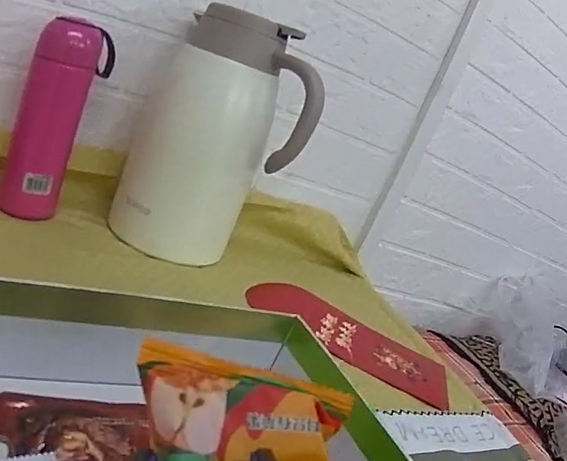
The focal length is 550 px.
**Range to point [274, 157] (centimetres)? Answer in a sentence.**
Relative to the camera, point [274, 157] sits at a depth of 52.4 cm.

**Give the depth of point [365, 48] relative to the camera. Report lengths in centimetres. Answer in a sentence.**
The z-distance from the camera to point [365, 48] is 67.2 cm.

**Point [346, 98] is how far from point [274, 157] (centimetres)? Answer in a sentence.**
In the real scene, point [274, 157] and point [346, 98] are separated by 21.7 cm, point to point.

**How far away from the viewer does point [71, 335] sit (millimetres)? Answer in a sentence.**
Point [71, 335] sits 294 mm from the camera.

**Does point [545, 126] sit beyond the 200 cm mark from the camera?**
no

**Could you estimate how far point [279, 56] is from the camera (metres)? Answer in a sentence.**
Point [279, 56] has a depth from the camera of 0.512 m.

